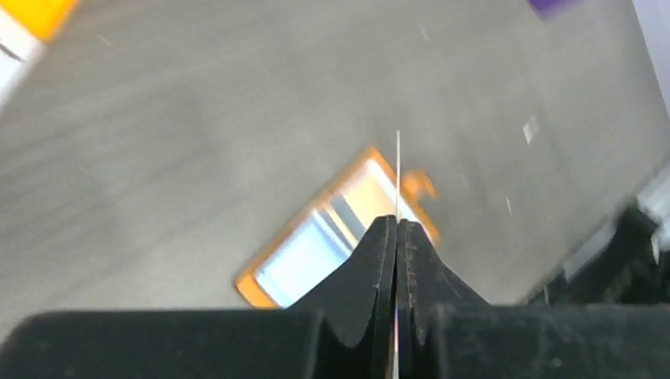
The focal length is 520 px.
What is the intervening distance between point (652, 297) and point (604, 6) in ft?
1.58

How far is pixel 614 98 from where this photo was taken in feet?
2.03

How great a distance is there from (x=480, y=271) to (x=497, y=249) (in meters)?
0.03

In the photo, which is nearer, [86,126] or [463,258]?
[86,126]

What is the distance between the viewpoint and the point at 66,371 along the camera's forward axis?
0.03 meters

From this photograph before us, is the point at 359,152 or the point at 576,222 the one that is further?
the point at 576,222

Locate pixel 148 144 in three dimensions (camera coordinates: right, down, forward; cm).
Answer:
(-12.3, -3.1, 36.6)

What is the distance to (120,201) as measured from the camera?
0.36m

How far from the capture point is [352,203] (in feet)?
1.41

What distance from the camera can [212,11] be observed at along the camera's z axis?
0.39 m

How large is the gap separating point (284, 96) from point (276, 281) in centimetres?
14.2

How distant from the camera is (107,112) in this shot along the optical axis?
354 millimetres

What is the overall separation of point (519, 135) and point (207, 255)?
1.118 feet

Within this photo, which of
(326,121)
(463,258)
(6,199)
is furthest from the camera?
(463,258)

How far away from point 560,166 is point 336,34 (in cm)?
30.5

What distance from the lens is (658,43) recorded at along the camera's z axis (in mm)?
671

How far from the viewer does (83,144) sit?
0.35 meters

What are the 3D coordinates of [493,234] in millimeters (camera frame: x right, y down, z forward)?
(161, 46, 510)

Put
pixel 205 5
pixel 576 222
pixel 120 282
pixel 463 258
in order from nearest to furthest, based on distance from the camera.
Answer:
pixel 120 282
pixel 205 5
pixel 463 258
pixel 576 222

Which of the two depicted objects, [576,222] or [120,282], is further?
[576,222]

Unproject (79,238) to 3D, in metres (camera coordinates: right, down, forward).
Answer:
(-0.157, 0.030, 0.345)

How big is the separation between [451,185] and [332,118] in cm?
13.8

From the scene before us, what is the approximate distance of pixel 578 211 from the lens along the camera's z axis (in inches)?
22.65
